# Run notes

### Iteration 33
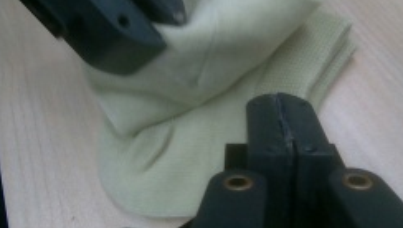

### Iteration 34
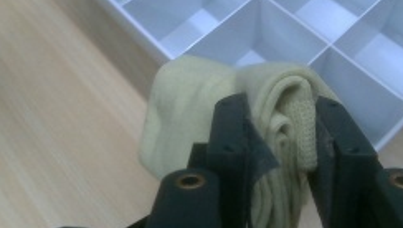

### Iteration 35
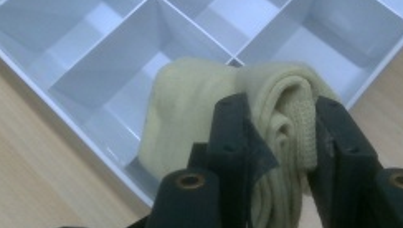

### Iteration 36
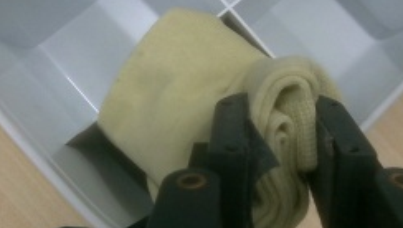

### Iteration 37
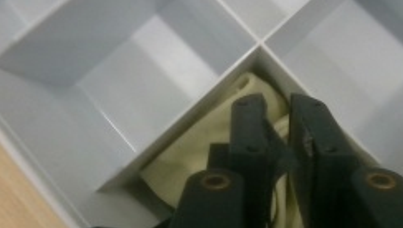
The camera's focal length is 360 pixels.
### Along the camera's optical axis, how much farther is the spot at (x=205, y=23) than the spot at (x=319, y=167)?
10.0cm

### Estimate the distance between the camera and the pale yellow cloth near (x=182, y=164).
13.1cm

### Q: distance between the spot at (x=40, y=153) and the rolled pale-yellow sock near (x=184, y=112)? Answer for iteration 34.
19.6cm

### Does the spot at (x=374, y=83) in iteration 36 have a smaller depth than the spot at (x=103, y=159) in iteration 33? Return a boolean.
false

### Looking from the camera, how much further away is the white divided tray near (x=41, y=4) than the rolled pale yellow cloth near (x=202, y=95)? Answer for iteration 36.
4.5cm

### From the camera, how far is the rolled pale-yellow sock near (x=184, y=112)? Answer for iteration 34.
12.7cm

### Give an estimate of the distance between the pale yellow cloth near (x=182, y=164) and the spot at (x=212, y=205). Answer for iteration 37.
6.8cm

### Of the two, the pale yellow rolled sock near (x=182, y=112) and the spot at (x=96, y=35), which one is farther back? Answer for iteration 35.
the spot at (x=96, y=35)

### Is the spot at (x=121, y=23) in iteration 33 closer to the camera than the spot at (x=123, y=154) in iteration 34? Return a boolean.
true

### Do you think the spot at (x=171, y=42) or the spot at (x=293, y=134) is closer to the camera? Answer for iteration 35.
the spot at (x=293, y=134)

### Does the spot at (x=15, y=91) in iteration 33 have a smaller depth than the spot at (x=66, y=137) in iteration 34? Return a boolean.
true

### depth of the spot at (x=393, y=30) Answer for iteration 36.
17.7cm

